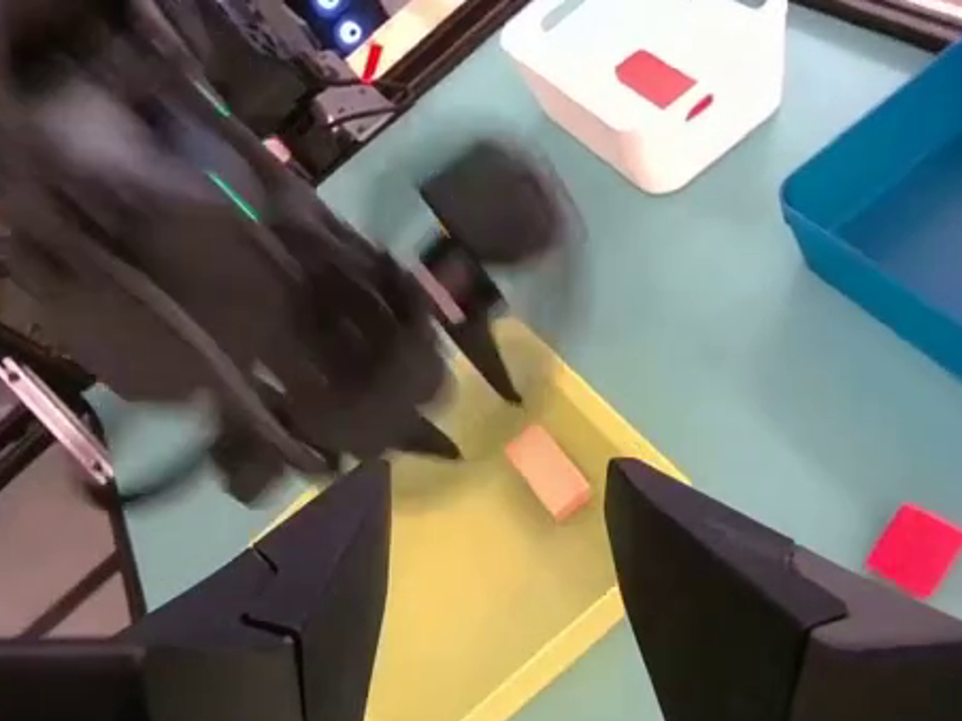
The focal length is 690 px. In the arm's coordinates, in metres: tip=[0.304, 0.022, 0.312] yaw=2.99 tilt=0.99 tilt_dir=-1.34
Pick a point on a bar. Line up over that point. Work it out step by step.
Bar: pixel (548, 473)
Spot straight below the gripper: (782, 695)
Gap right in the picture: about -0.110 m
Gap up in the picture: about 0.136 m
Picture right, in the arm's axes = (cos(yaw), sin(yaw)) = (cos(2.99), sin(2.99)) = (-0.989, 0.151)
Picture up, in the arm's axes = (-sin(yaw), cos(yaw)) = (-0.151, -0.989)
Move = gap right * picture right + gap up * picture up = -0.110 * (-0.989, 0.151) + 0.136 * (-0.151, -0.989) = (0.088, -0.151) m
Goal = tip + move = (0.304, 0.022) + (0.088, -0.151) = (0.392, -0.129) m
Length of the move = sqrt(0.088^2 + (-0.151)^2) = 0.175 m
Lined up to begin with (within 0.02 m)? 0.175 >= 0.02, so no
